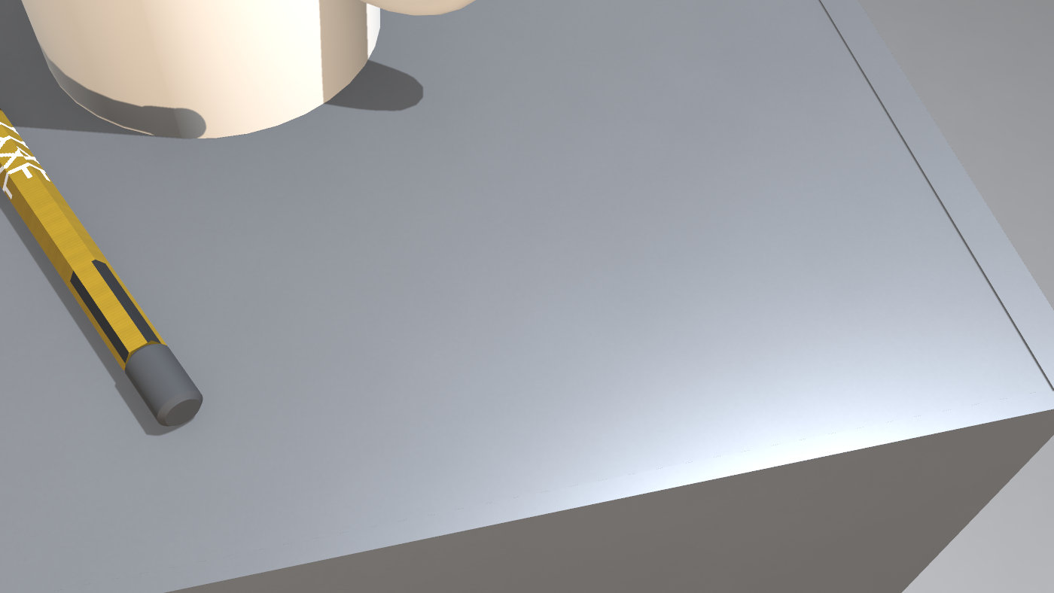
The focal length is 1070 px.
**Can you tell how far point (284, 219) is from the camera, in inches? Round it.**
8

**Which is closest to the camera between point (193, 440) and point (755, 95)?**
point (193, 440)

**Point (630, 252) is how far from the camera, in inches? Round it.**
8

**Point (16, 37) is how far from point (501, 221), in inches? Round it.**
5

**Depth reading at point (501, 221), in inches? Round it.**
9

